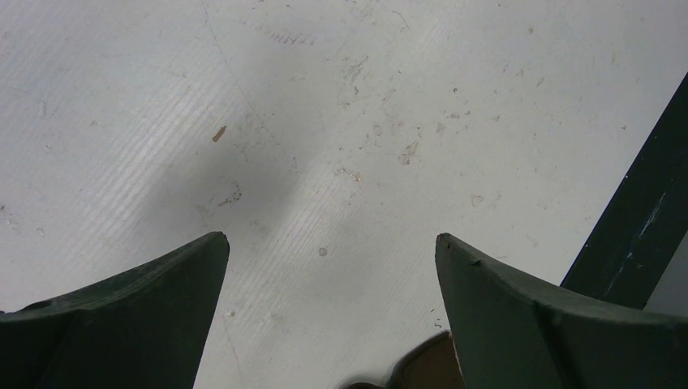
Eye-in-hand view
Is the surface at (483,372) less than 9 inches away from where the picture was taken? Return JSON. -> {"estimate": true}
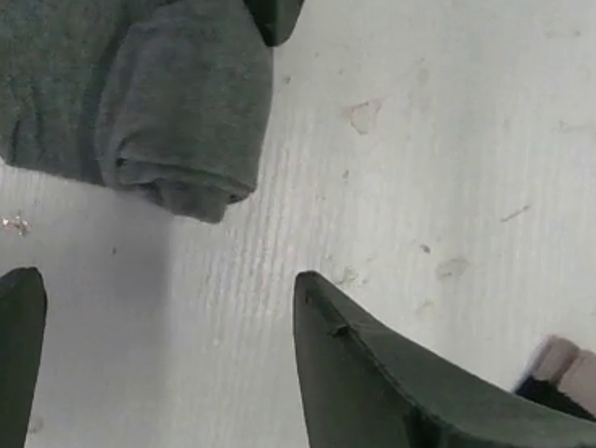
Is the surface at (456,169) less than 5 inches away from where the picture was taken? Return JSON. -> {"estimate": false}
